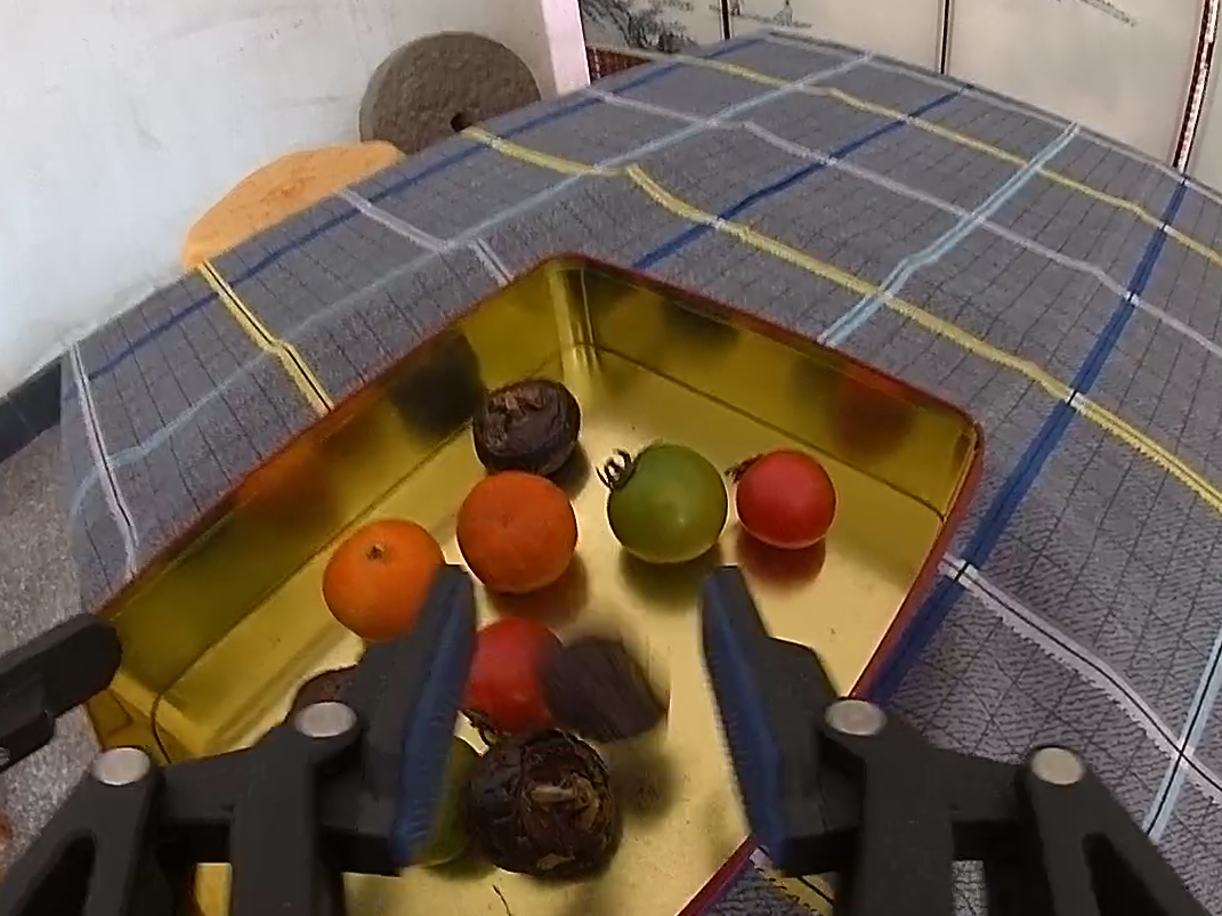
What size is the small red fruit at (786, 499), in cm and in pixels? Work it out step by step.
Physical size ≈ 3.0 cm
Edge pixels: (786, 450), (786, 548)
Apparent size = 548 − 450 = 98 px
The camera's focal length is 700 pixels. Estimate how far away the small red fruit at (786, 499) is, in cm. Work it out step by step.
Distance = focal length × physical size / apparent size = 700 × 3.0 / 98 = 21.4 cm
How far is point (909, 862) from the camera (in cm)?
4.8
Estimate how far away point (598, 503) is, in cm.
24.4
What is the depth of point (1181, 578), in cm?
17.8
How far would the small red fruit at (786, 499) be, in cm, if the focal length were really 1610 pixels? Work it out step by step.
Distance = focal length × physical size / apparent size = 1610 × 3.0 / 98 = 49.3 cm
